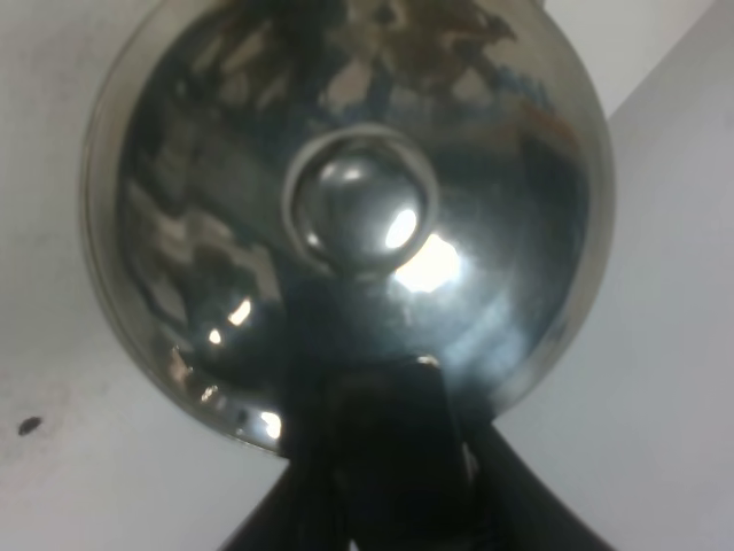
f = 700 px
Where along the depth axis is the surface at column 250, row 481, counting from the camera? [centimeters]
Estimated at 42.2 centimeters.
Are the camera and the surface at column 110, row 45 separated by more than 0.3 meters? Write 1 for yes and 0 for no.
0
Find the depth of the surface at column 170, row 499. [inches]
That's 14.8 inches.
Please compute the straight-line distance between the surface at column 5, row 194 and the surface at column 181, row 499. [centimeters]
Roughly 23.1 centimeters.
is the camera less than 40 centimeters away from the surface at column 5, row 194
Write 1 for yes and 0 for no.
1
